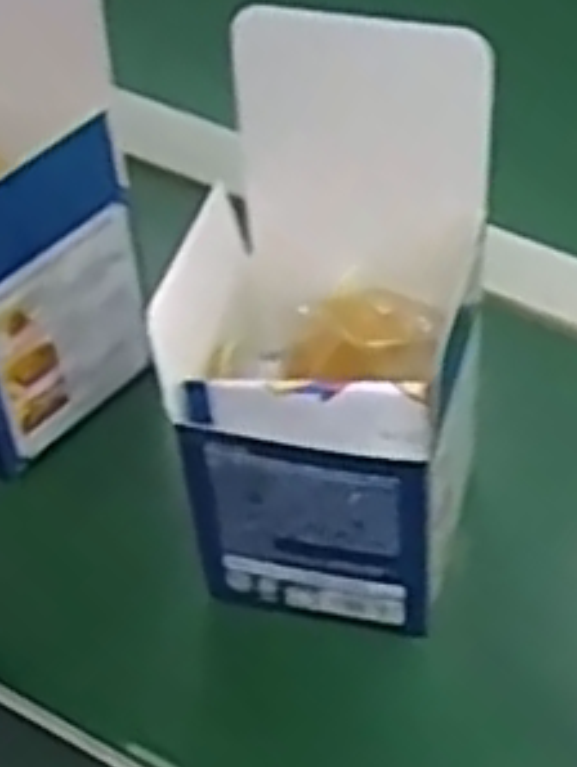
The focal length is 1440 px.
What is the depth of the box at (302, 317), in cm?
46.9
